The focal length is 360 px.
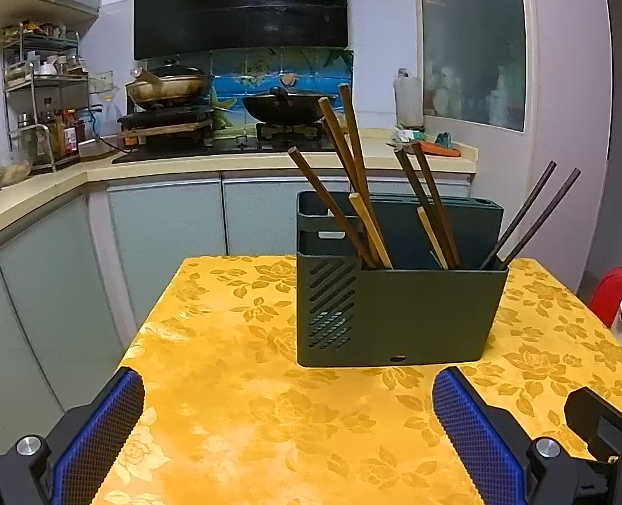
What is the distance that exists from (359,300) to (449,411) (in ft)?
0.75

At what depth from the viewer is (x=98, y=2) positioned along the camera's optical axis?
111.7 centimetres

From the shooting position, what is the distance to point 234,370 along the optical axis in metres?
0.35

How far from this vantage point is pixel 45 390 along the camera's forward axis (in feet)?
2.23

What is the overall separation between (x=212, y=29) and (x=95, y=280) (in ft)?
3.35

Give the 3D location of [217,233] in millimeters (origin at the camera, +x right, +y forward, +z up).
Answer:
(-278, 1045, 58)

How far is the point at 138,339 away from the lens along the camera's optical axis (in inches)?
15.27

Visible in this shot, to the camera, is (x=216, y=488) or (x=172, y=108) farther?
(x=172, y=108)

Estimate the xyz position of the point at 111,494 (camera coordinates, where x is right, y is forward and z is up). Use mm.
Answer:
(-151, 199, -187)

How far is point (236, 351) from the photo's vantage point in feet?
1.24

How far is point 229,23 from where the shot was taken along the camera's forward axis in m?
1.15

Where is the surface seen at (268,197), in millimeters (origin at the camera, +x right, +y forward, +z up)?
(-119, 1013, 156)

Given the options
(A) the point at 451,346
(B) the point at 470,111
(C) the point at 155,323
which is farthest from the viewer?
(B) the point at 470,111

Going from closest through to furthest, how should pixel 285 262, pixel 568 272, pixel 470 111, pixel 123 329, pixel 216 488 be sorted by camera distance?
1. pixel 216 488
2. pixel 285 262
3. pixel 568 272
4. pixel 470 111
5. pixel 123 329

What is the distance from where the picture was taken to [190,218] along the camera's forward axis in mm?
1018

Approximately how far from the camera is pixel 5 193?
73.9 cm

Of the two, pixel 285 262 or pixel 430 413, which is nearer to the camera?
pixel 430 413

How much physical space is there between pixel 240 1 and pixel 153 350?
131.7cm

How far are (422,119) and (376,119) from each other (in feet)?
0.68

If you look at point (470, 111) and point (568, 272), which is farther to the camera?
point (470, 111)

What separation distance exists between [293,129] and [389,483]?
3.793 ft

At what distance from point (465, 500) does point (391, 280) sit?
201 millimetres

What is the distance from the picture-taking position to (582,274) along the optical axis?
880 millimetres
